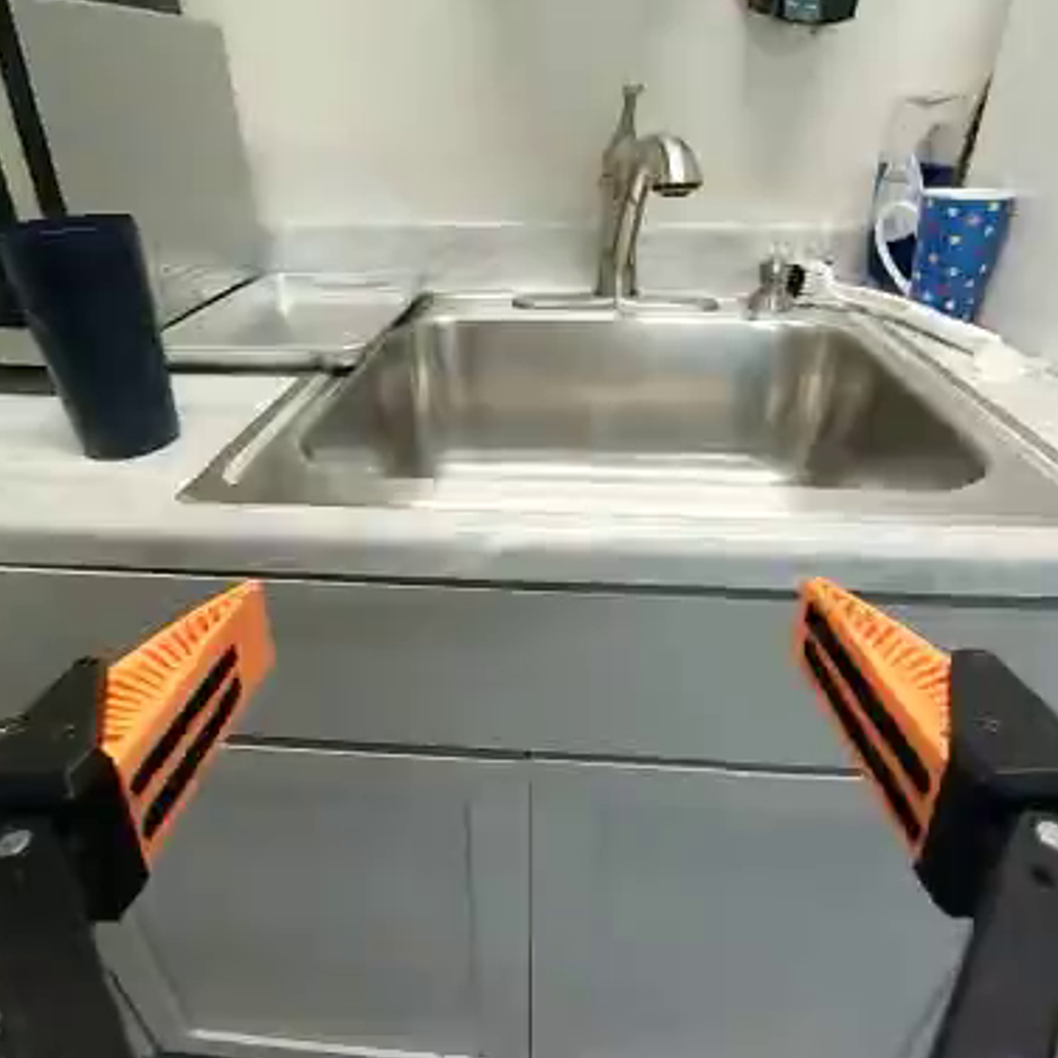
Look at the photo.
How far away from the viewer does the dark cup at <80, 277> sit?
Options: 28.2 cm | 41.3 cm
41.3 cm
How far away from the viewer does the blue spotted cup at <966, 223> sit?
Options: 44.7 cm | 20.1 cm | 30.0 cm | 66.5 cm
66.5 cm
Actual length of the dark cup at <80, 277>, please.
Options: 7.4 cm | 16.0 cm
16.0 cm
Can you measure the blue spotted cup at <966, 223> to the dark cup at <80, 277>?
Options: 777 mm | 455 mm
777 mm
